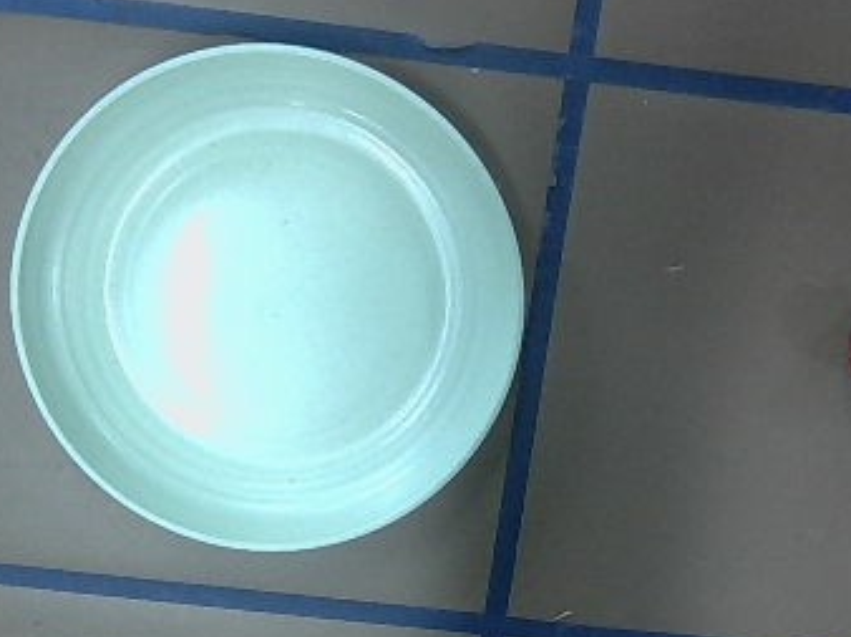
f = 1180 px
Prompt: Let's figure out how wide the plate is. Measure in cm. Number only.
Response: 19.7

Prompt: Estimate the distance from the camera to the plate. Measure in cm. Number only.
Response: 46.7

